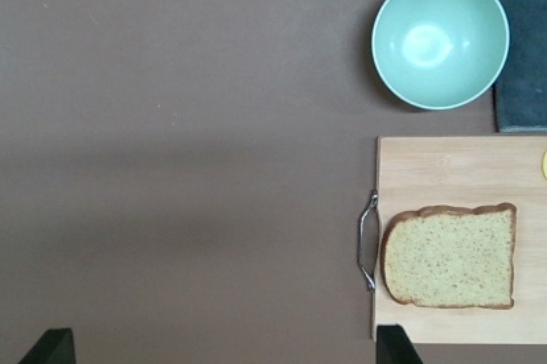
<question>If you stood in front of the camera looking at it, would the crust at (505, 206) be on your right? Answer in JSON.</question>
<answer>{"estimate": "no"}</answer>
<question>If you had to point to where the crust is, would you point left or right of centre? Answer in JSON.</question>
<answer>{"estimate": "right"}</answer>
